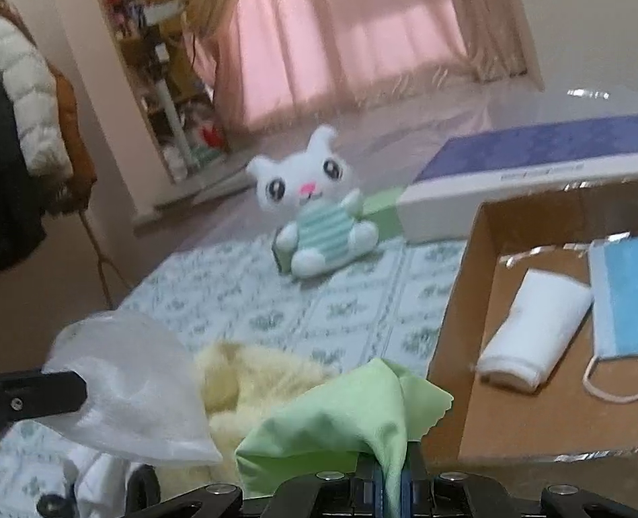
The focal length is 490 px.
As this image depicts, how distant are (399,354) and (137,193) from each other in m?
1.641

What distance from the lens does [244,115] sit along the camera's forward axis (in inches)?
90.56

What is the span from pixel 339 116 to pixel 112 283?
1134 millimetres

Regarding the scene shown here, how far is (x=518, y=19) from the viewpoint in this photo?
1405mm

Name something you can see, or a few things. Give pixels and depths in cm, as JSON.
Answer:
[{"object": "white plush rabbit", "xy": [319, 205], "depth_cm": 61.0}, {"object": "rolled white towel", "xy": [538, 329], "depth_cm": 33.6}, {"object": "light green cloth", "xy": [346, 413], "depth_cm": 12.5}, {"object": "small green box", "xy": [383, 208], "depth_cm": 64.9}, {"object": "cardboard box", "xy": [625, 463], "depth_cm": 17.6}, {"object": "purple-topped flat box", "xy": [551, 161], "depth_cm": 54.2}]

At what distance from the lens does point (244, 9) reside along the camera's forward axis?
209.8 cm

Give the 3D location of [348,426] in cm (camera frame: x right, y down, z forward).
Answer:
(0.7, 4.2, 12.2)

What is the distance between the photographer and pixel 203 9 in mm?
1641

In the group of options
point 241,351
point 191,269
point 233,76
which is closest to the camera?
point 241,351

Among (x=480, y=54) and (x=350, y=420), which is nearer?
(x=350, y=420)

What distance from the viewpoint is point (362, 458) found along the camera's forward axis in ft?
0.380

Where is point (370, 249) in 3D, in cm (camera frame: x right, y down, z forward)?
(6.3, -1.2, 61.9)

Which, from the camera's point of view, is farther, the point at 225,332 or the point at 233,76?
the point at 233,76

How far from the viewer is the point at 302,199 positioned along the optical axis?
1.990 ft

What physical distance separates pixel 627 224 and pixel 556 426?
0.856ft

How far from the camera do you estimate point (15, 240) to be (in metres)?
0.979

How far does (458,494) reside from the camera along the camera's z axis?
8.6cm

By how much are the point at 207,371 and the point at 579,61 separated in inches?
48.96
